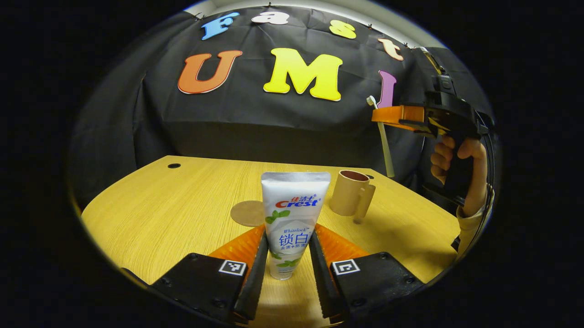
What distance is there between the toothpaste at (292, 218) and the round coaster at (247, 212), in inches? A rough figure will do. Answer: It's about 8in.
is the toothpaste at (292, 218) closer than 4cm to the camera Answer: No
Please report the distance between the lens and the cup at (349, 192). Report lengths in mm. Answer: Roughly 270mm.
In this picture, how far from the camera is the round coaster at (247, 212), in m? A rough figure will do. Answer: The camera is 0.26m from the round coaster at (247, 212).
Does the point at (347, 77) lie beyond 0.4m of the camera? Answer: Yes
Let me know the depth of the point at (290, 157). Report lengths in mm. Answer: The point at (290, 157) sits about 627mm away.
